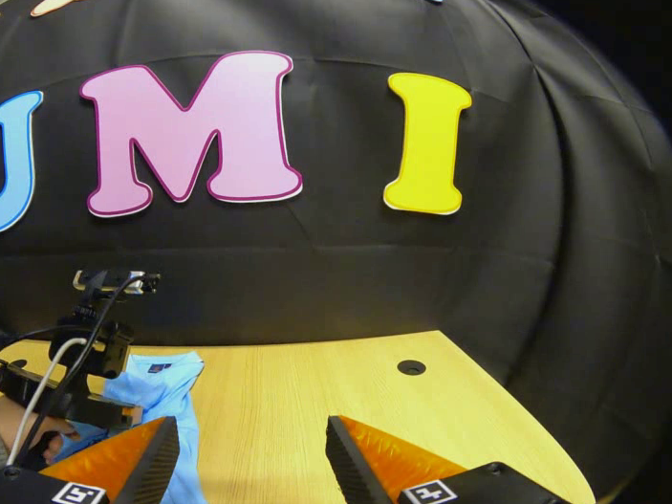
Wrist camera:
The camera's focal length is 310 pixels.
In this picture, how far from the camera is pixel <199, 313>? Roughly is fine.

Approximately 53 cm

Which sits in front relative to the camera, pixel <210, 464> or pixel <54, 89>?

Pixel <210, 464>

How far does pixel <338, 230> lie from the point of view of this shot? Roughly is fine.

Approximately 55 cm

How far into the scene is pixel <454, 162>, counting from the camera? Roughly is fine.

Approximately 55 cm

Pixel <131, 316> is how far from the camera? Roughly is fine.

Approximately 50 cm

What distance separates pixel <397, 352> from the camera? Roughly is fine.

Approximately 58 cm

